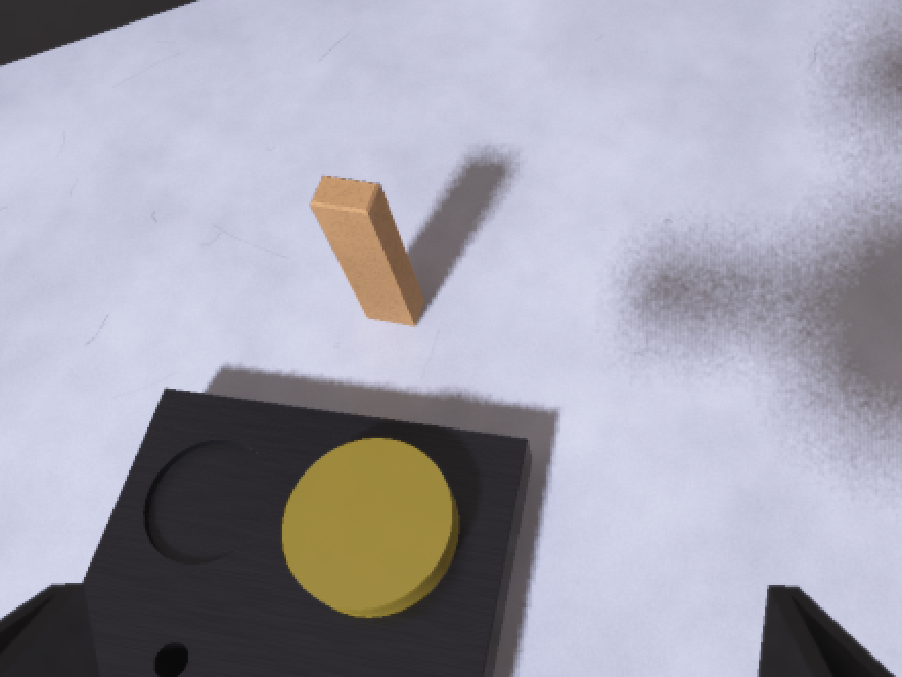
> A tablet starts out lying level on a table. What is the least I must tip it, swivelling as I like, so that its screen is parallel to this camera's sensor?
About 29°.
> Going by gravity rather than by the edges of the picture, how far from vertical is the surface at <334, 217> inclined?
About 1°.
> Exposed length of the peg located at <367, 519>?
About 0.012 m.
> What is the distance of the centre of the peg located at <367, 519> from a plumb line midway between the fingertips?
About 0.063 m.
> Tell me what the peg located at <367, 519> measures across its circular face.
About 0.047 m.
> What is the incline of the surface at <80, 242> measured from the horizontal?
About 0°.
